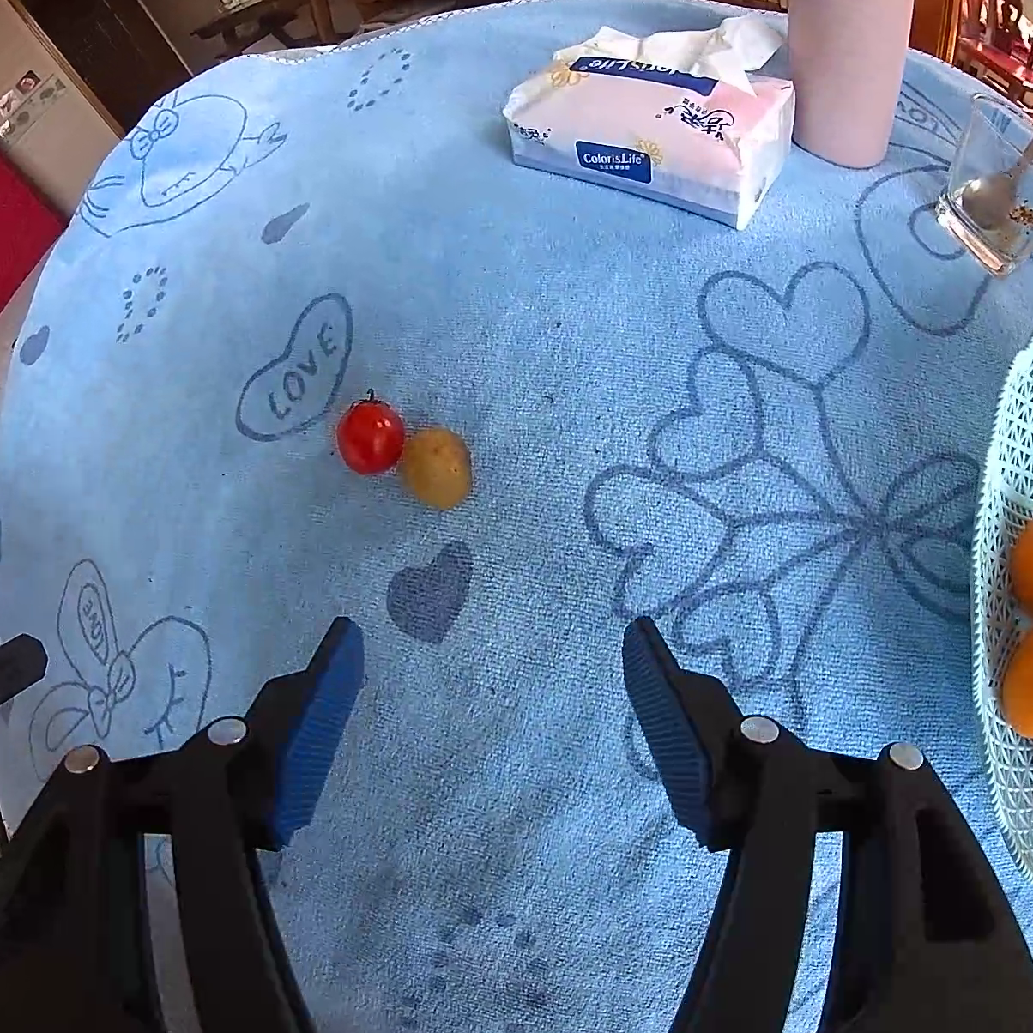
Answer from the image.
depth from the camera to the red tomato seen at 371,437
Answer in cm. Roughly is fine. 19
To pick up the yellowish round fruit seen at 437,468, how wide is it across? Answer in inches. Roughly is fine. 1
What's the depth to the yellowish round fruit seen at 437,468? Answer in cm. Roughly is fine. 17
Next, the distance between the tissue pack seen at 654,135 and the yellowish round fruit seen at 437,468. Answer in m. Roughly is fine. 0.16
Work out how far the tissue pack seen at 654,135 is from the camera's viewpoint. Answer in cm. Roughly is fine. 17
